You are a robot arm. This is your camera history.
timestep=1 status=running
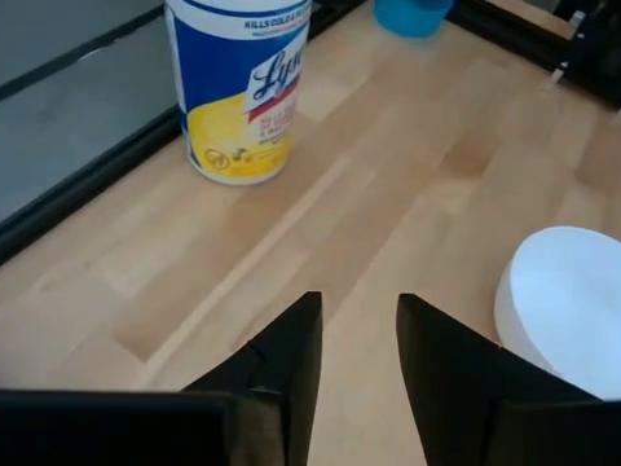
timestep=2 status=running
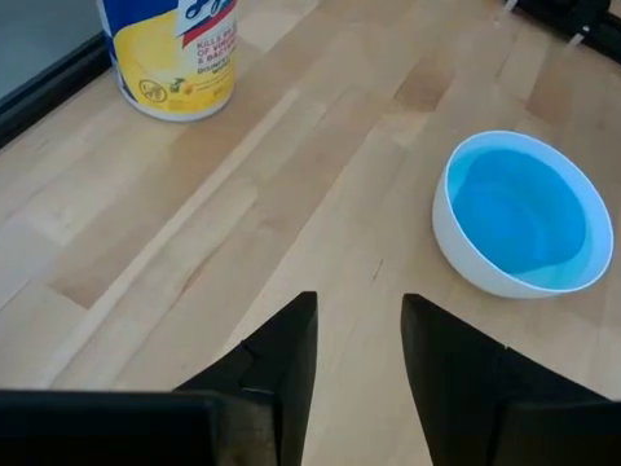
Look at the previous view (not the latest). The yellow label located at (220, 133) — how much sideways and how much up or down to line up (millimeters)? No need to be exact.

Move 96 mm to the left and 17 mm up to align with the yellow label located at (220, 133).

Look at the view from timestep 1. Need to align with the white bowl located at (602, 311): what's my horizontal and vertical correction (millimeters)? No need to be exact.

Move 251 mm to the right and 140 mm down to align with the white bowl located at (602, 311).

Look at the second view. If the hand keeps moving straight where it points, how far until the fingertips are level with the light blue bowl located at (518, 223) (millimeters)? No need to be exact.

Close to 285 mm.

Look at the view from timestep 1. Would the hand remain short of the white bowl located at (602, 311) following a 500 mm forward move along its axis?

No

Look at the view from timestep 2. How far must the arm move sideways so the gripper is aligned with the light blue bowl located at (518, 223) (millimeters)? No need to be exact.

Around 179 mm to the right.

